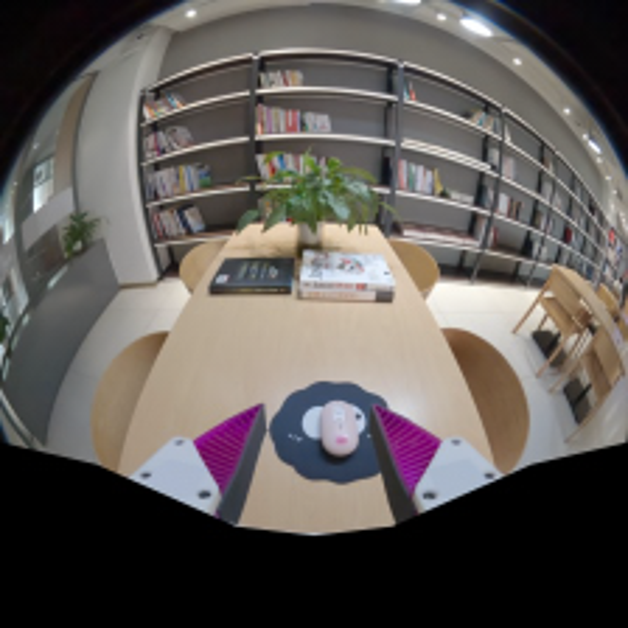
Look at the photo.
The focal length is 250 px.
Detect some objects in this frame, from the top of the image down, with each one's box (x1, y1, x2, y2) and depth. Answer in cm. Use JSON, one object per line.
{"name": "green potted plant", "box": [235, 151, 395, 247], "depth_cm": 62.1}
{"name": "white book", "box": [185, 207, 205, 233], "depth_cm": 200.5}
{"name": "wooden table", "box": [121, 224, 493, 533], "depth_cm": 50.4}
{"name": "wooden chair", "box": [390, 238, 440, 297], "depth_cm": 100.0}
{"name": "wooden chair", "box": [179, 241, 227, 292], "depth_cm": 98.3}
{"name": "white book", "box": [300, 250, 395, 292], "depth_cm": 70.4}
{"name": "black book", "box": [210, 258, 294, 294], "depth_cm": 70.8}
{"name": "white book", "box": [300, 289, 395, 303], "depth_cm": 67.3}
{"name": "wooden chair", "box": [443, 328, 530, 474], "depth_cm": 50.1}
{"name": "black mouse pad", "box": [269, 381, 387, 485], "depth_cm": 38.1}
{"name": "pink computer mouse", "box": [320, 401, 359, 457], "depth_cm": 36.2}

